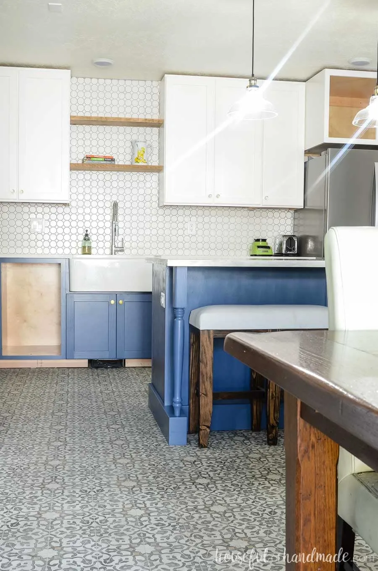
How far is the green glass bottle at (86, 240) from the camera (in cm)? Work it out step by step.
Edges: (86, 229), (86, 254)
Actual span ≈ 22.0 cm
Apparent span = 254 − 229 = 25 px
Focal length ≈ 570 px
Distance = focal length × actual span / apparent span = 570 × 22.0 / 25 = 501.6 cm
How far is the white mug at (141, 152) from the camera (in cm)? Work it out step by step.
Edges: (141, 140), (141, 165)
Actual span ≈ 21.8 cm
Apparent span = 165 − 140 = 25 px
Distance = focal length × actual span / apparent span = 570 × 21.8 / 25 = 497.0 cm
